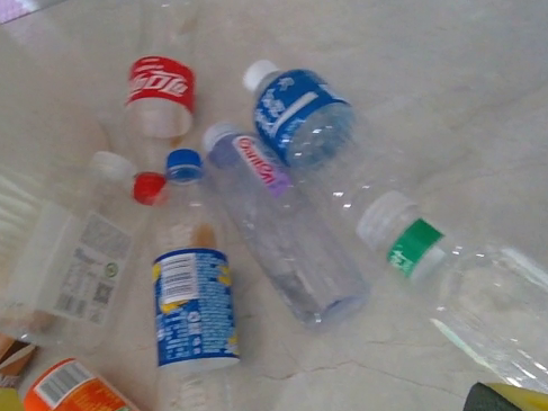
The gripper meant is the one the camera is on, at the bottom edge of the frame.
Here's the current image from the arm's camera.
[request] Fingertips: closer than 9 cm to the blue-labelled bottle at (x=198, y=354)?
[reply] No
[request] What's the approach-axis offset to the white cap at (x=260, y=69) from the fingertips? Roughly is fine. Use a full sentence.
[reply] Counting only the direction the gripper points, the white cap at (x=260, y=69) is ahead of the jaw tips by 31 cm.
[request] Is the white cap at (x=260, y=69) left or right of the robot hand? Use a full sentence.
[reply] Measured against the claw, the white cap at (x=260, y=69) lies right.
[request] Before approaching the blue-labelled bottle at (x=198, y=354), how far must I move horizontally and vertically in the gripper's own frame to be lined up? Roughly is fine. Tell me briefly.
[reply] Move 3 cm to the left and 12 cm down.
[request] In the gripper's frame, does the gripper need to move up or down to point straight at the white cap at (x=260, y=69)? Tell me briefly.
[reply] Shift up.
